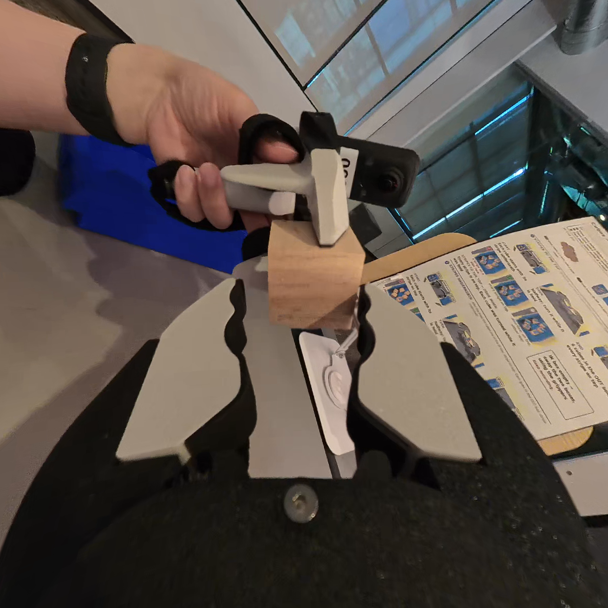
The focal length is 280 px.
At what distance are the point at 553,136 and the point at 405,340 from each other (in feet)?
15.962

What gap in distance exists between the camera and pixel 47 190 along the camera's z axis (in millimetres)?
301

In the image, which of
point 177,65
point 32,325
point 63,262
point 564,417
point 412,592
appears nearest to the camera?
point 412,592

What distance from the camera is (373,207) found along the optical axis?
416.3 cm

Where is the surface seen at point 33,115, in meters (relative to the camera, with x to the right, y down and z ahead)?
(-0.197, -0.137, 0.207)

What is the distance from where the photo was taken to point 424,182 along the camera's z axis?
424.6 cm

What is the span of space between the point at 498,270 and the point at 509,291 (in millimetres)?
37

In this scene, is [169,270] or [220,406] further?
[169,270]

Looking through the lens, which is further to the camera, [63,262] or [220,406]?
[63,262]

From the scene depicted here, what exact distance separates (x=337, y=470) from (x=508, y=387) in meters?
0.278

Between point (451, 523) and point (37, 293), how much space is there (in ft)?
1.086

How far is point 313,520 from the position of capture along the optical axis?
0.047m

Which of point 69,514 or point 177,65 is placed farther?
point 177,65

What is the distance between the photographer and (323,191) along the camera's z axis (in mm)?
122

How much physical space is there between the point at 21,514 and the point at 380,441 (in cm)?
7.0

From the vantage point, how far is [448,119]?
3.151m

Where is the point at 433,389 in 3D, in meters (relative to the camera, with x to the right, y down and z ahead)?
(0.035, 0.023, 0.075)

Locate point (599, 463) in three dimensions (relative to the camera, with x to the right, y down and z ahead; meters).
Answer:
(2.820, 1.528, 2.690)

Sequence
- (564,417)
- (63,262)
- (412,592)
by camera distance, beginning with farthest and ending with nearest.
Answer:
(564,417) → (63,262) → (412,592)

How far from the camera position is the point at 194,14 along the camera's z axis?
2.013 meters

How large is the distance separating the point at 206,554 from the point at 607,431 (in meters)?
4.540

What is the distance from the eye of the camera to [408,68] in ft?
9.264

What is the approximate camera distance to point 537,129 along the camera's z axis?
3765 mm
